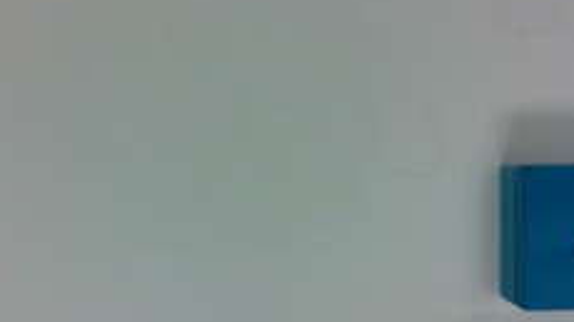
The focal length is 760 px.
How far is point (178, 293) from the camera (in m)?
0.397
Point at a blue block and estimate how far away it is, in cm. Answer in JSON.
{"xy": [565, 213], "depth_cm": 37.2}
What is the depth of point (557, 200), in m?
0.372
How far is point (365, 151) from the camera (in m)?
0.401
